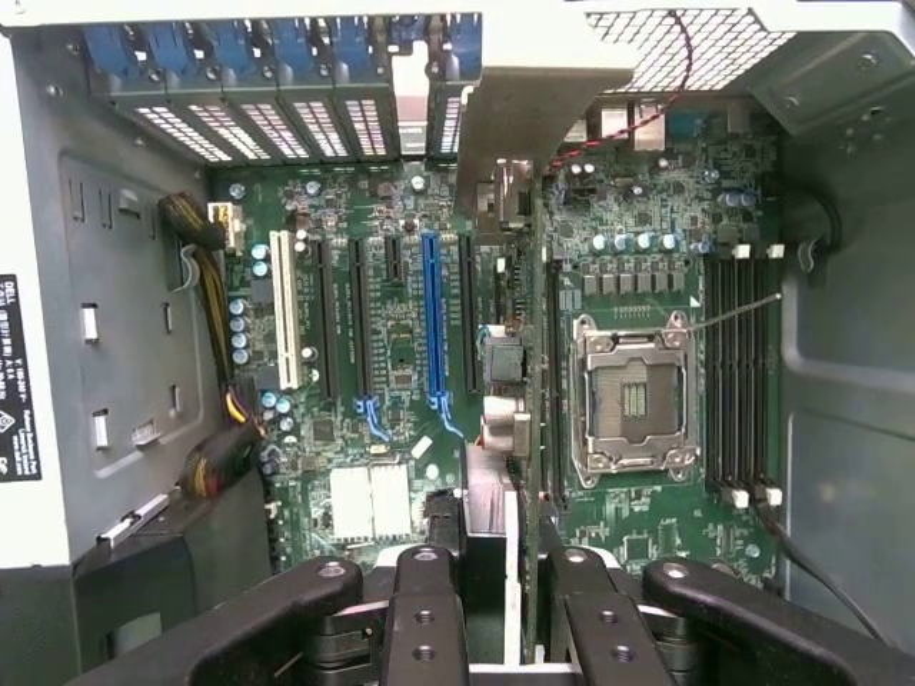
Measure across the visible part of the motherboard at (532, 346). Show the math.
Real span: about 31.5 cm
Opposite edges: (234, 345), (777, 348)
Apparent span = sqrt((777 - 234)^2 + (348 - 345)^2) = 543 px
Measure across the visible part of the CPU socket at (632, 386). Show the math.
Real span: about 8.2 cm
Opposite edges: (631, 330), (635, 470)
Apparent span = sqrt((635 - 631)^2 + (470 - 330)^2) = 140 px
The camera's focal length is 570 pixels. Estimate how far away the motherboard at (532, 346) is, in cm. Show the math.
Depth = focal length * real span / apparent span = 570 * 31.5 / 543 = 33.1 cm
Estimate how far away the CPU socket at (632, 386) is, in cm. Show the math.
Depth = focal length * real span / apparent span = 570 * 8.2 / 140 = 33.4 cm
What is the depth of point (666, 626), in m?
0.10
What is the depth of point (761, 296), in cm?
32.8
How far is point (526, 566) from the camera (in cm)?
11.6
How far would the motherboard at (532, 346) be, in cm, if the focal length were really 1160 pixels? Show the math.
Depth = focal length * real span / apparent span = 1160 * 31.5 / 543 = 67.3 cm
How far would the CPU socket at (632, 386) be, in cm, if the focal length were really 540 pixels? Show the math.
Depth = focal length * real span / apparent span = 540 * 8.2 / 140 = 31.6 cm
